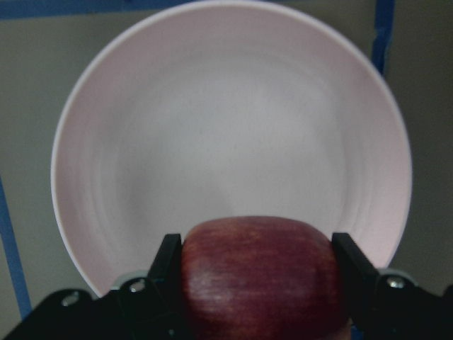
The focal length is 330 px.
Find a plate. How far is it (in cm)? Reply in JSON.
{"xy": [222, 109], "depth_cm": 19.0}
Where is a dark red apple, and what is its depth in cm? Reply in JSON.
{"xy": [262, 275], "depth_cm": 12.1}
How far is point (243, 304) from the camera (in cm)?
11.7
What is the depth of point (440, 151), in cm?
19.8
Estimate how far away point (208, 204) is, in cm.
20.7
